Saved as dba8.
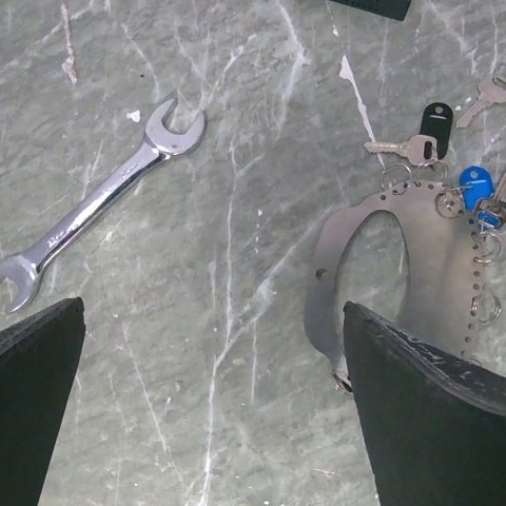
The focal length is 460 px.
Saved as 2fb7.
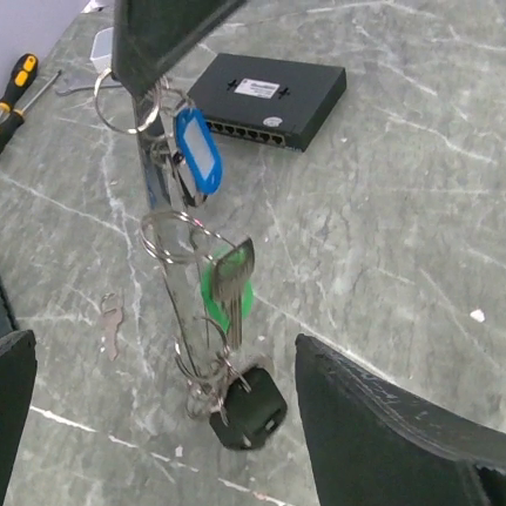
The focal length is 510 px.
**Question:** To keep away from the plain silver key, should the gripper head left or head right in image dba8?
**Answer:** Left.

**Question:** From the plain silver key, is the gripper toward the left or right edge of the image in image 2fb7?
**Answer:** Right.

